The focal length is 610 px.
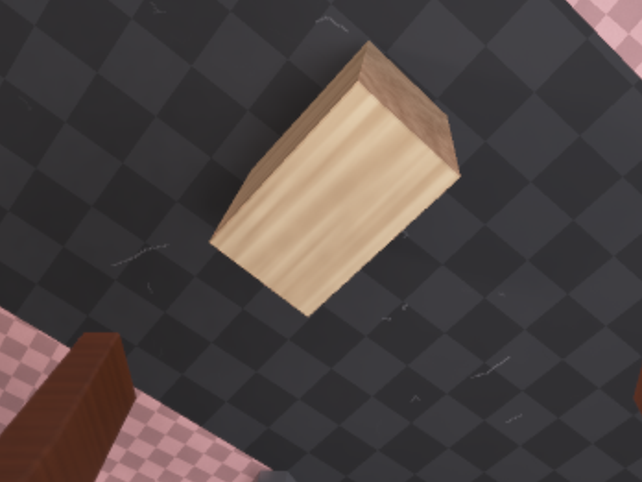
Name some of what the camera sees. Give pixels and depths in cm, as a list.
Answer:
- block (340,183): 18.7 cm

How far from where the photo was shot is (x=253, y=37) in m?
0.234

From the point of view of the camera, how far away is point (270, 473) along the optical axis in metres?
0.341

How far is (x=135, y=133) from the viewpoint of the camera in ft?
0.848

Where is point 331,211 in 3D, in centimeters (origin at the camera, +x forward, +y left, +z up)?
(19.2, -0.4, 0.9)

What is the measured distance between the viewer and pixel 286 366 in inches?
12.10

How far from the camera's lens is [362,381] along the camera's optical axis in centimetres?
30.7

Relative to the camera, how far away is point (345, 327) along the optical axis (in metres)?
0.292

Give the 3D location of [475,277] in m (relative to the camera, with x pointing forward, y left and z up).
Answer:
(0.271, -0.070, -0.016)

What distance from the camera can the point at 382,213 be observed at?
7.47 inches

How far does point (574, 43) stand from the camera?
0.219 metres
